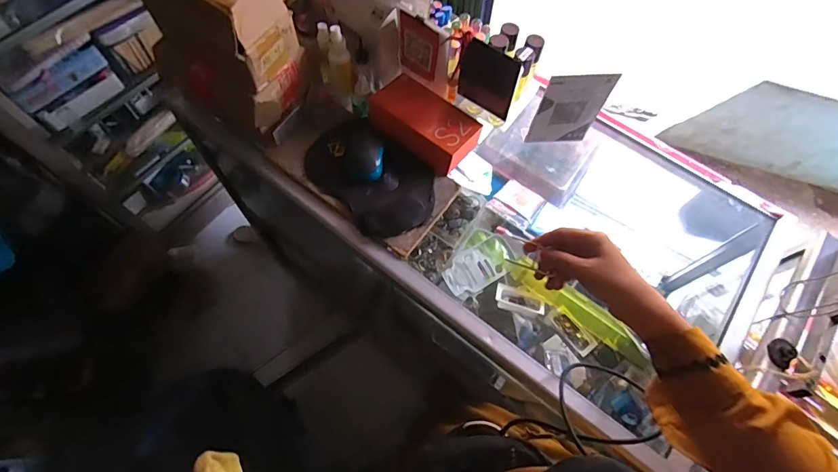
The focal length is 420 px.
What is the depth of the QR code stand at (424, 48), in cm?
66.9
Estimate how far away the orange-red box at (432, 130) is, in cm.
69.4
